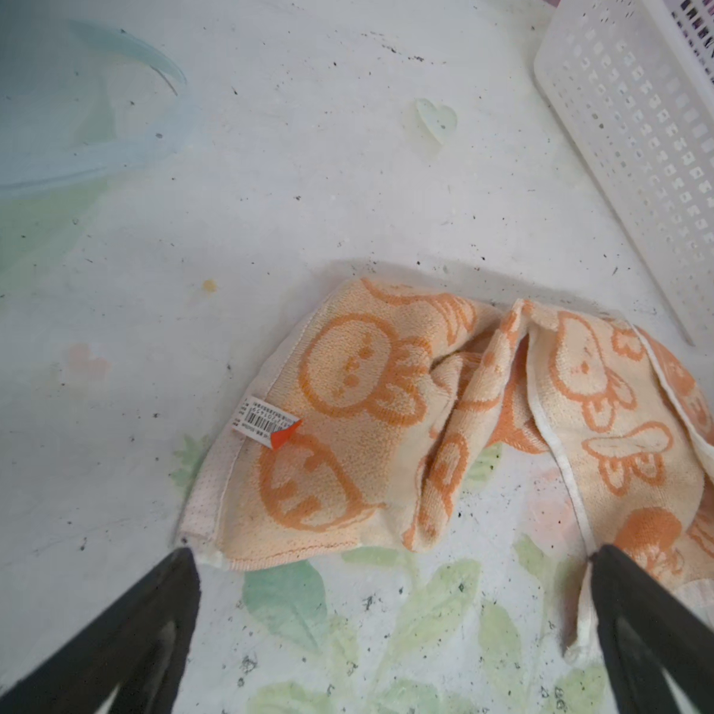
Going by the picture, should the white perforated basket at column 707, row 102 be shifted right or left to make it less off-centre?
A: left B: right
A
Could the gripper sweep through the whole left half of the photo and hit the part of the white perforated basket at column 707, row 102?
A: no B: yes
A
